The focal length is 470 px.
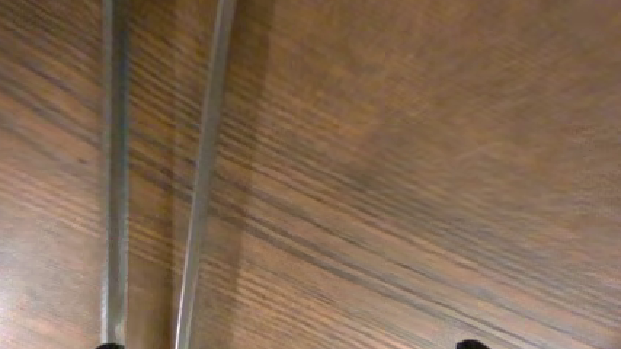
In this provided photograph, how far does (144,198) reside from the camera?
5.88 inches

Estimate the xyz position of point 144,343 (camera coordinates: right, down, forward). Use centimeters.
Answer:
(-5.7, 5.8, 15.6)

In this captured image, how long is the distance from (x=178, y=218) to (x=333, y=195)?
50mm

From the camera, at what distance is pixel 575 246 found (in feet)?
0.500

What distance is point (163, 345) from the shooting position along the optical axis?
6.16 inches

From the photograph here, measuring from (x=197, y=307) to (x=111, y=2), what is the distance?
3.91 inches

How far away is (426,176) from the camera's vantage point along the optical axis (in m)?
0.149

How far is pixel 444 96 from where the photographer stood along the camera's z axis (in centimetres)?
14.6

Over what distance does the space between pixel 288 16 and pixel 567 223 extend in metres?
0.108

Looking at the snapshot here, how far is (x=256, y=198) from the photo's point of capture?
15.0 cm

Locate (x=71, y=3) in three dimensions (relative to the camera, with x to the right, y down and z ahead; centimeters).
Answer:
(-7.2, -5.1, 14.1)

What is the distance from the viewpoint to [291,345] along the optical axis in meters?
0.157

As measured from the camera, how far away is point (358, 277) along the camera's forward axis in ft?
0.503

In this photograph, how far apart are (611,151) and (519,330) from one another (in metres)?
0.064

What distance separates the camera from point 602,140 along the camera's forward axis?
0.486ft

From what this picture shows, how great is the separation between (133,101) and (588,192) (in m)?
0.145

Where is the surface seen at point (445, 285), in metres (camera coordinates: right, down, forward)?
(0.044, 0.036, 0.154)

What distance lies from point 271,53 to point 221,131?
0.092 feet
